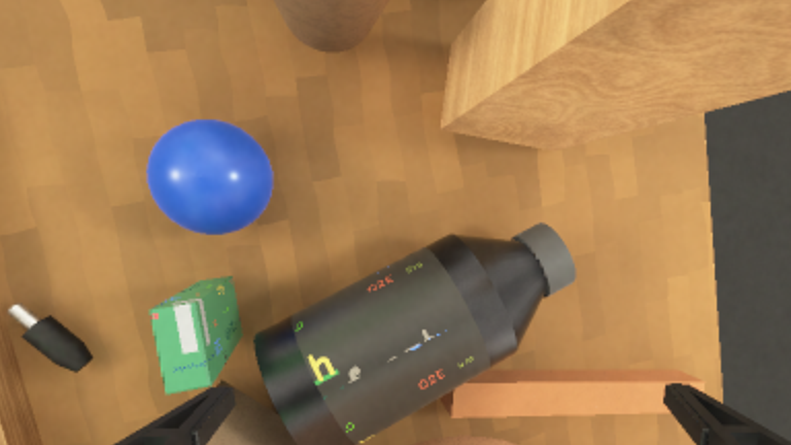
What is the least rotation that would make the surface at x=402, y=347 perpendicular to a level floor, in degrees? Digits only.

80

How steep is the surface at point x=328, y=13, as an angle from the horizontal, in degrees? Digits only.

86

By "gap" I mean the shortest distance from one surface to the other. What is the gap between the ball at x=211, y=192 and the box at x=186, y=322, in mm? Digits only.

19

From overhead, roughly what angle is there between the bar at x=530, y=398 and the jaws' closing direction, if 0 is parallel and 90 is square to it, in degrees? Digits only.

5

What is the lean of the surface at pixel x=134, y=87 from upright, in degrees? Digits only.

90

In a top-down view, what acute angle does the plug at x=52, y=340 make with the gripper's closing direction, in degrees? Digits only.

48

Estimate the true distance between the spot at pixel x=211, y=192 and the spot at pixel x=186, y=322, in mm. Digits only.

46

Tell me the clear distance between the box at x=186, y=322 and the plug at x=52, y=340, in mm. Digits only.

43

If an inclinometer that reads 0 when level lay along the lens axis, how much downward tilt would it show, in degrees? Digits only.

81

